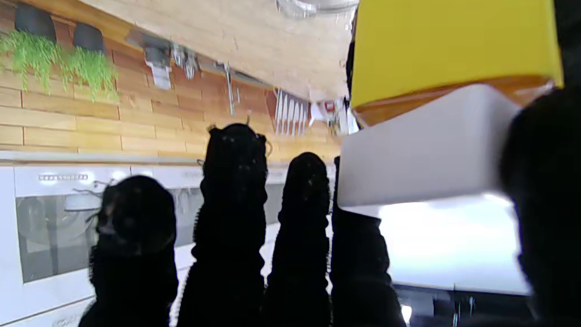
- what is distance of the yellow jar at pixel (447, 29) to the camera
Use centimetres. Number only.
= 10.3
- Measure how far the yellow jar at pixel (447, 29) and the lid at pixel (424, 149) are from each other. Use centimetres. Number only.
= 4.7
- Which is closer: point (387, 26), the lid at pixel (424, 149)?
= lid at pixel (424, 149)
- how far away is point (275, 109) from the camera in this shot
Use centimetres. Number only.
= 98.0
- Determine the distance from point (493, 21) to point (395, 155). Use centimetres. Number only.
= 5.0
- Verify: point (437, 319) has smaller depth from the camera than point (395, 155).
= No
- So how far away from us is point (493, 21) in this picture, in centimetres? Number only.
= 9.6
